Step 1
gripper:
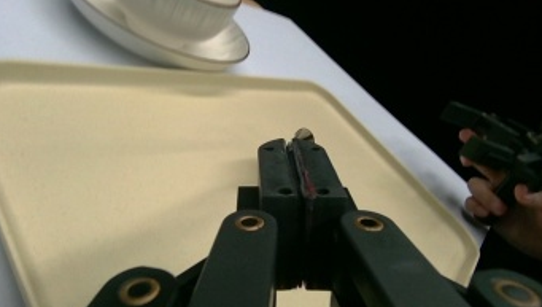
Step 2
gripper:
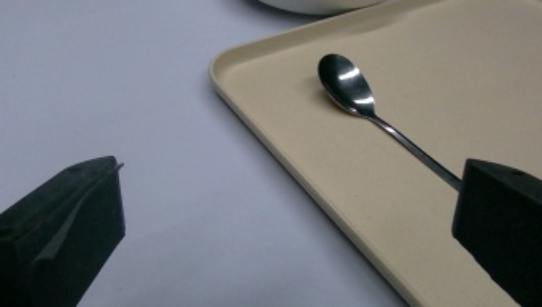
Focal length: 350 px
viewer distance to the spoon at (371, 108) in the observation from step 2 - 23.5 cm
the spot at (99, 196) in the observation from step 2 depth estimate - 7.5 cm
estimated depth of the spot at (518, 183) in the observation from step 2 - 7.9 cm
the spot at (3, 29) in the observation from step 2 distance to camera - 29.7 cm
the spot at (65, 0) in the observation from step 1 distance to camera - 28.7 cm
